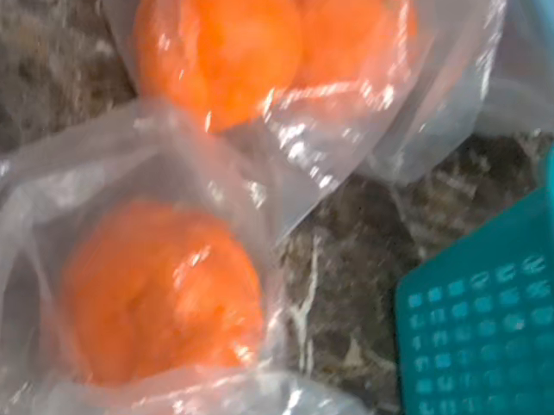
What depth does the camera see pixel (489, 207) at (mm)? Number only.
467
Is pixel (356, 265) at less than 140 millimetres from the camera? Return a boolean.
false
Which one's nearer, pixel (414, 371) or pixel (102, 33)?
pixel (102, 33)
